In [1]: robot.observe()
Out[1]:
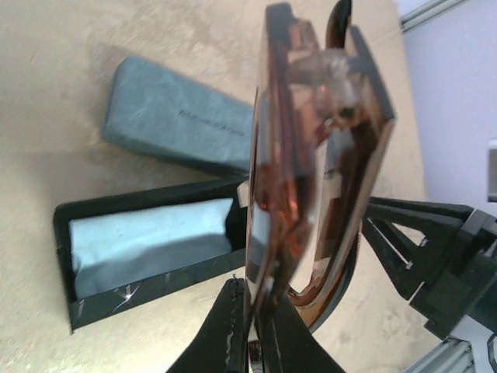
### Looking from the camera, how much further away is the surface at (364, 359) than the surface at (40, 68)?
0.191 m.

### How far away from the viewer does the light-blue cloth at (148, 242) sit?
Approximately 0.243 m.

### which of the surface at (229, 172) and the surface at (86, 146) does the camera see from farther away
Farther: the surface at (229, 172)

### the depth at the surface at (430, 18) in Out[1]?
It's 0.683 m away.

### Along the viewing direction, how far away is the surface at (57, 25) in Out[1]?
The camera is 0.228 m from the surface at (57, 25) in Out[1].

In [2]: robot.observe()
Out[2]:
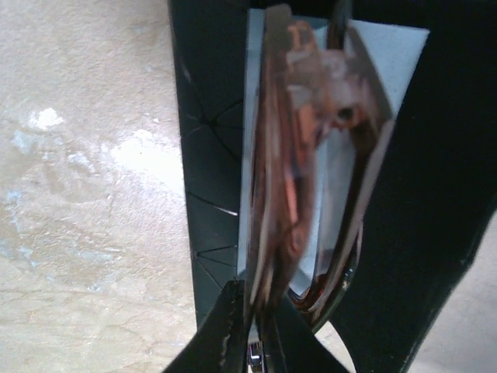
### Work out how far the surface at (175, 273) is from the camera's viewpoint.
Looks like 0.158 m.

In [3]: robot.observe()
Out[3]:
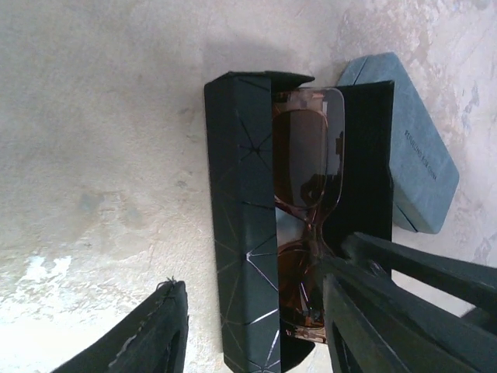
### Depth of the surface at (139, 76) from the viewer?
It's roughly 0.136 m from the lens.

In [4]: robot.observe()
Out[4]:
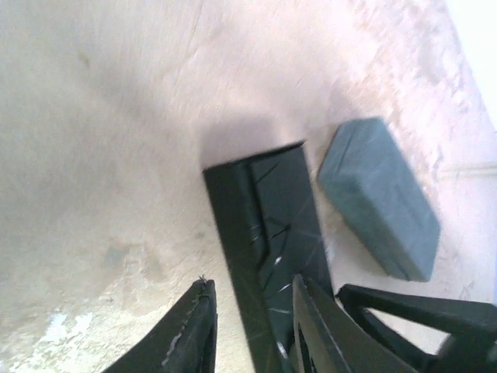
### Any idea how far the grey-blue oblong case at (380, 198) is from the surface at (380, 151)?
Straight line: 0.034 m.

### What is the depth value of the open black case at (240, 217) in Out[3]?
The depth is 0.145 m.

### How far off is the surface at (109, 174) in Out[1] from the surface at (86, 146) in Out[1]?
Close to 0.026 m.

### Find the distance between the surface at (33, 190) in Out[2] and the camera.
I'd say 0.123 m.

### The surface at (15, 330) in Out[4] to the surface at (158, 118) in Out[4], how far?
Roughly 0.099 m in a straight line.

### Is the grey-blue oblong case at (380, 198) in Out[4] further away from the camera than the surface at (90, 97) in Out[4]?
Yes

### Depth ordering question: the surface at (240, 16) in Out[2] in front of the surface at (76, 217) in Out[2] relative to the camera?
Yes

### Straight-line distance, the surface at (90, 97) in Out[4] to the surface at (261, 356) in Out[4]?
I get 0.152 m.

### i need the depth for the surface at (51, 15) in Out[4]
Somewhere near 0.115 m.

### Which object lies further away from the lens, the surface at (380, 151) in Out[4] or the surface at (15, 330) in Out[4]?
The surface at (380, 151) in Out[4] lies farther out.

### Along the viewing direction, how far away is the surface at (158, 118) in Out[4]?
Around 0.143 m.

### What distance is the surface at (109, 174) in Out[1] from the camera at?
The depth is 0.236 m.

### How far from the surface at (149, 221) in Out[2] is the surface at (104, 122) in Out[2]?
The distance is about 0.049 m.

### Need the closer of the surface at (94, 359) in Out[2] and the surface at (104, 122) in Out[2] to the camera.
That's the surface at (104, 122) in Out[2].

